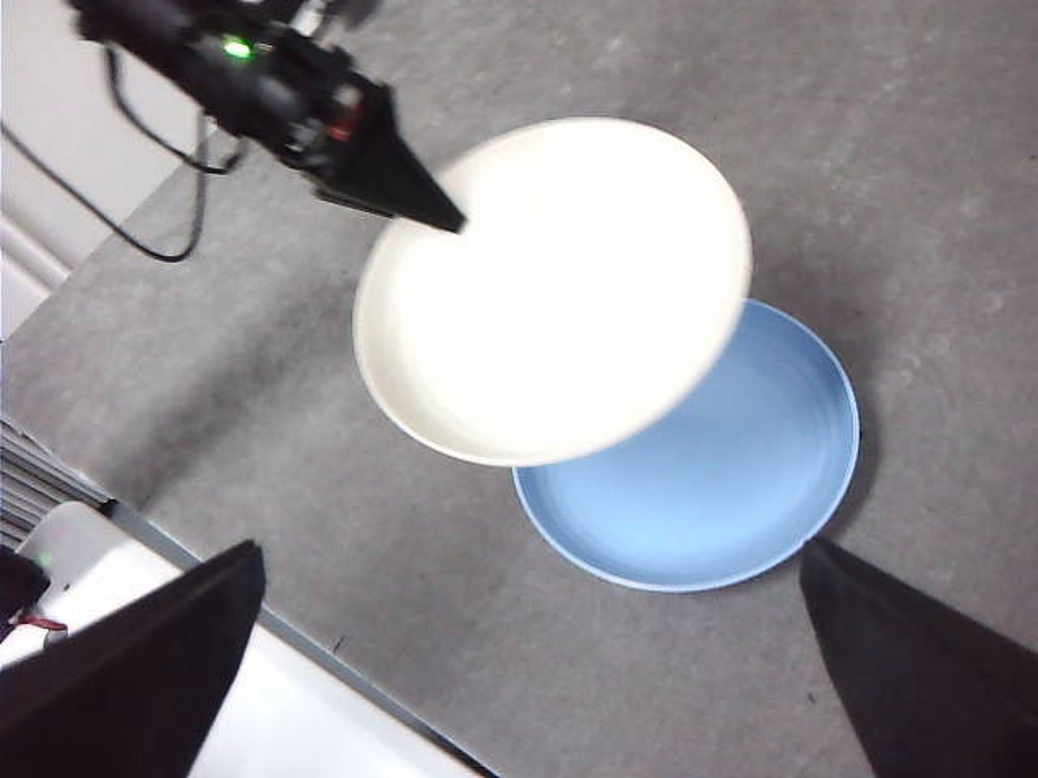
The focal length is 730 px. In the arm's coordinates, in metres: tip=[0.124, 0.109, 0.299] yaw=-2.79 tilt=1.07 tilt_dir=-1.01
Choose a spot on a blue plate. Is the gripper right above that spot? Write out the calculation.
Blue plate: pixel (716, 472)
Going straight down, the gripper lands: below the picture
Offset right in the picture ≈ 0.013 m
Offset up in the picture ≈ 0.172 m
Picture right, in the arm's axes = (cos(yaw), sin(yaw)) = (cos(-2.79), sin(-2.79)) = (-0.939, -0.344)
Picture up, in the arm's axes = (-sin(yaw), cos(yaw)) = (0.344, -0.939)
Move = offset right * picture right + offset up * picture up = 0.013 * (-0.939, -0.344) + 0.172 * (0.344, -0.939) = (0.047, -0.166) m
New position = tip + move = (0.124, 0.109) + (0.047, -0.166) = (0.171, -0.057) m
Distance to move = sqrt(0.047^2 + (-0.166)^2) = 0.173 m
Lined up (within 0.02 m)? 0.173 >= 0.02, so no
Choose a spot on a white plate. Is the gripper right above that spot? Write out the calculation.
White plate: pixel (553, 284)
Going straight down, the gripper lands: below the picture
Offset right in the picture ≈ -0.041 m
Offset up in the picture ≈ 0.215 m
Picture right, in the arm's axes = (cos(yaw), sin(yaw)) = (cos(-2.79), sin(-2.79)) = (-0.939, -0.344)
Picture up, in the arm's axes = (-sin(yaw), cos(yaw)) = (0.344, -0.939)
Move = offset right * picture right + offset up * picture up = -0.041 * (-0.939, -0.344) + 0.215 * (0.344, -0.939) = (0.112, -0.188) m
New position = tip + move = (0.124, 0.109) + (0.112, -0.188) = (0.236, -0.079) m
Distance to move = sqrt(0.112^2 + (-0.188)^2) = 0.219 m
Lined up (within 0.02 m)? 0.219 >= 0.02, so no
